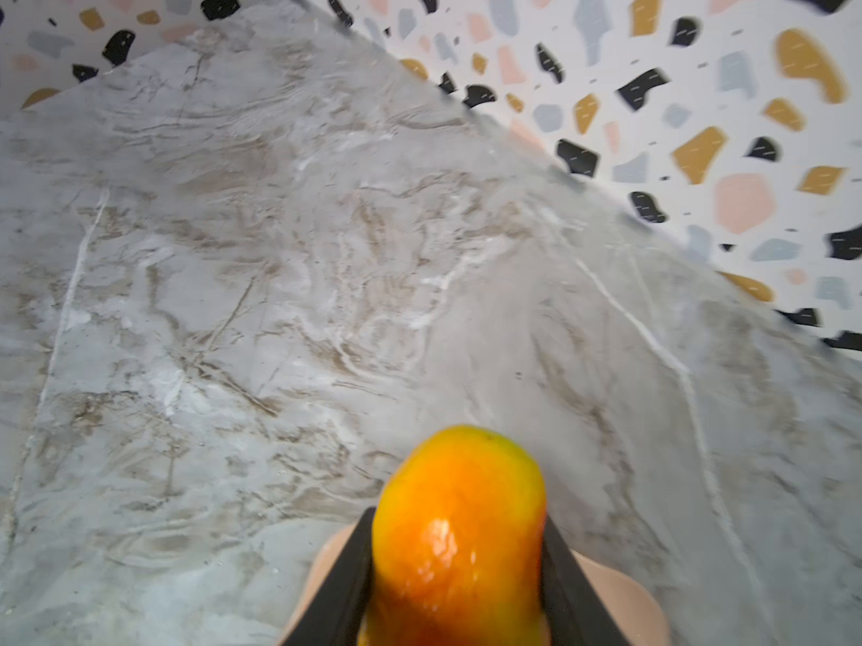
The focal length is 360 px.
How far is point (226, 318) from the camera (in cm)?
31.5
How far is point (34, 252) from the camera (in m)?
0.32
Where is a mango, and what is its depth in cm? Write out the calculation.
Location: (461, 507)
Endpoints: (372, 535), (542, 535)
Apparent size = 542 - 372 = 170 px
Physical size ~ 3.9 cm
Distance from the camera = focal length * physical size / apparent size = 360 * 3.9 / 170 = 8.3 cm
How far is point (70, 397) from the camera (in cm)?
27.6
